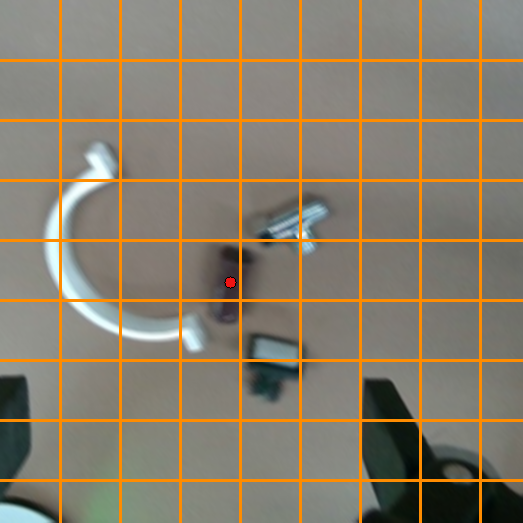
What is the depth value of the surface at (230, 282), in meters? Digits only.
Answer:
0.477
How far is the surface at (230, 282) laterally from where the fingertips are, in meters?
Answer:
right 0.009
